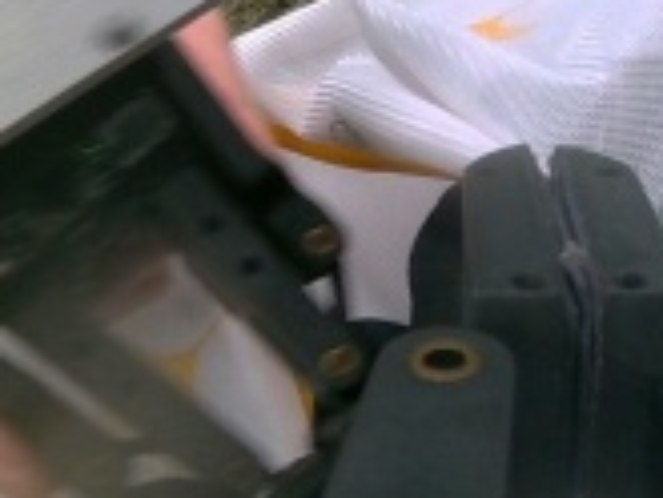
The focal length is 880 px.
(1) camera to point (532, 383) distance pls
Solution: 3.1 inches
(2) Tell me the distance from the viewpoint to point (572, 379).
Solution: 3.1 inches
(3) For this image, determine the depth of point (22, 275).
Solution: 5.8 inches
(4) Tell me the distance between point (22, 275) and point (512, 166).
Solution: 3.3 inches
